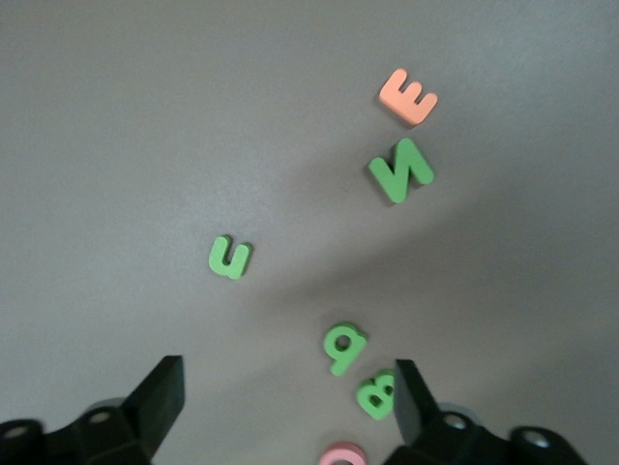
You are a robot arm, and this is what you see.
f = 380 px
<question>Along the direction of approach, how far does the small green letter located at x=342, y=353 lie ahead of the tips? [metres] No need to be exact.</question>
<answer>Estimated 0.08m.</answer>
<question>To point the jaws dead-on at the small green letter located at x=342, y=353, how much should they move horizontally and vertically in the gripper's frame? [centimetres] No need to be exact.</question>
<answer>Move the gripper 3cm to the right and 2cm down.</answer>
